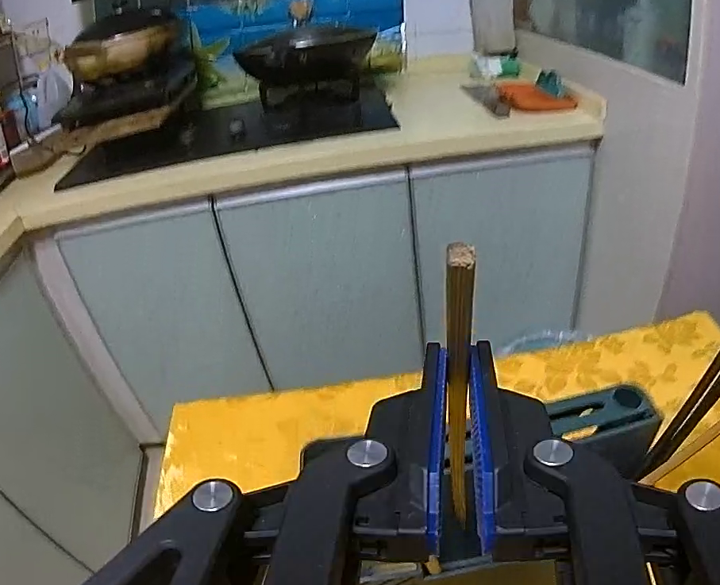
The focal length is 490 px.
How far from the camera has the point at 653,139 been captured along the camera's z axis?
67.3 cm

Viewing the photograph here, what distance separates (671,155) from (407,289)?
57.7cm

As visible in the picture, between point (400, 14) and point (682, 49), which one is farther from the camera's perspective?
point (400, 14)

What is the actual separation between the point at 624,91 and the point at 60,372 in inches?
50.16

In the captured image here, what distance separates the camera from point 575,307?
110.6 centimetres

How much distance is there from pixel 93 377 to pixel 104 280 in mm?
305

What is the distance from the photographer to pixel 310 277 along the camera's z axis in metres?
0.968

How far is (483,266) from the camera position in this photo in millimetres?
998

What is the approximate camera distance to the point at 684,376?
1.462 feet

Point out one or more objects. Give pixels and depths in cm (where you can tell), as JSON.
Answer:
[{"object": "dark green utensil holder", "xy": [599, 414], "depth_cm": 25.6}, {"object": "light wooden chopstick", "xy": [460, 315]}, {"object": "yellow table", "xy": [262, 451], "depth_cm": 47.1}]

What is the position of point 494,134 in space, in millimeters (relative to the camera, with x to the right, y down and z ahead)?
(237, -284, 825)

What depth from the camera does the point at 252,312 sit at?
1.004 meters

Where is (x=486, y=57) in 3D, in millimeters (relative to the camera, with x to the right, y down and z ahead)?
(321, -624, 1163)

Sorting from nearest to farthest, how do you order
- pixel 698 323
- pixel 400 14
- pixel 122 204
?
1. pixel 698 323
2. pixel 122 204
3. pixel 400 14

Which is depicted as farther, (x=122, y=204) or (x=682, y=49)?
(x=122, y=204)

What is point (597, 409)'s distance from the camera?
0.867ft

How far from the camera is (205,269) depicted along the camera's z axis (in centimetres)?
93.2

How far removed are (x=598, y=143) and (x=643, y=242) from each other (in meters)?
0.229
